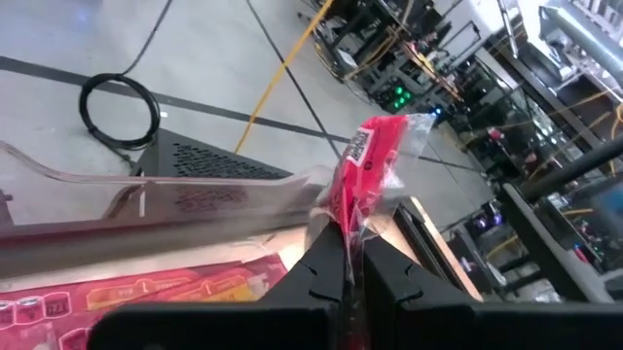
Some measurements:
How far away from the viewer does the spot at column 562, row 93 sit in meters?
4.43 m
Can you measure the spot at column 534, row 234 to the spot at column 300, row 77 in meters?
2.59 m
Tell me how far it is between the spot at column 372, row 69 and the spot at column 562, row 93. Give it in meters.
2.75 m
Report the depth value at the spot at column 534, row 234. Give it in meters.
0.83 m
